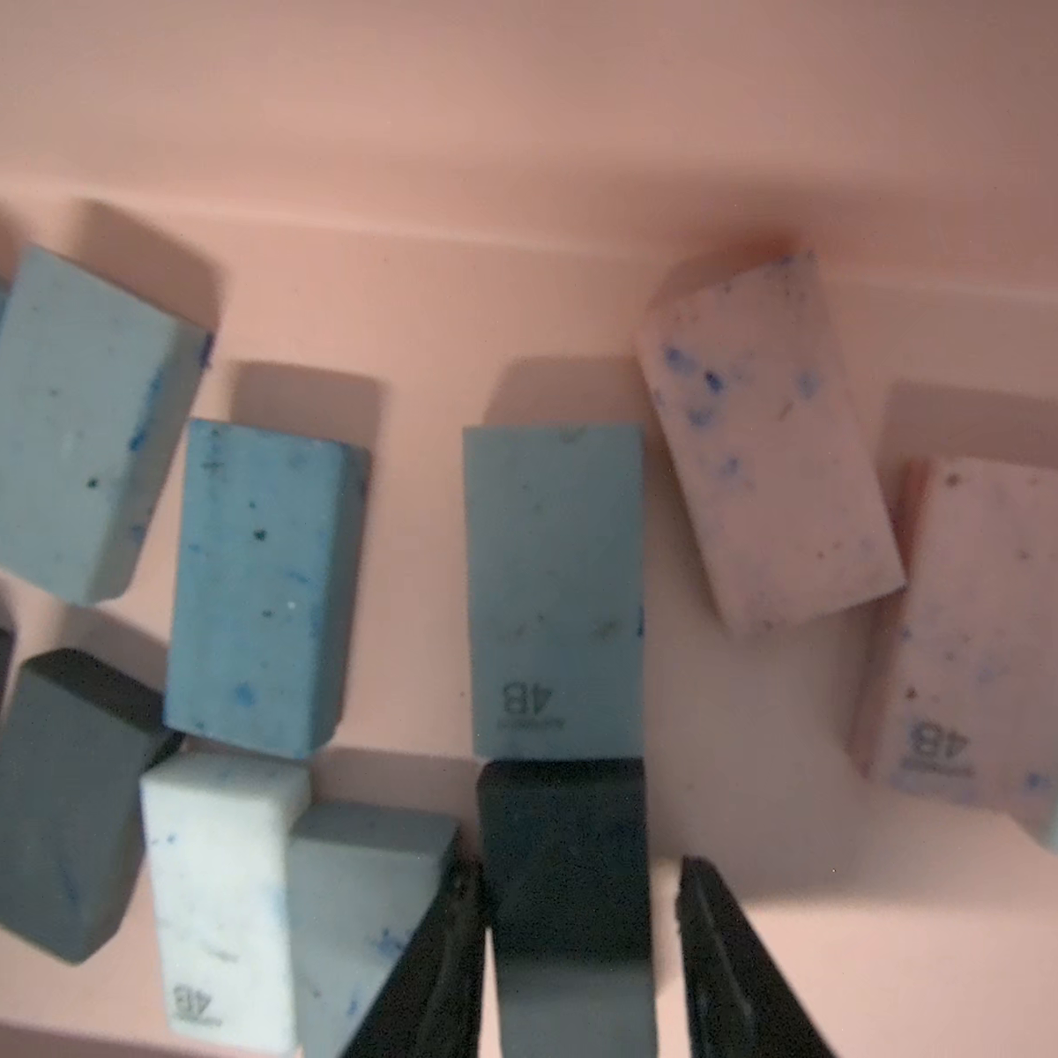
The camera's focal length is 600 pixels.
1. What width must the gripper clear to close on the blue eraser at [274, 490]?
2.5 centimetres
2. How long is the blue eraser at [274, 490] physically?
4.5 centimetres
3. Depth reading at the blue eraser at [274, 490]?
8.5 centimetres
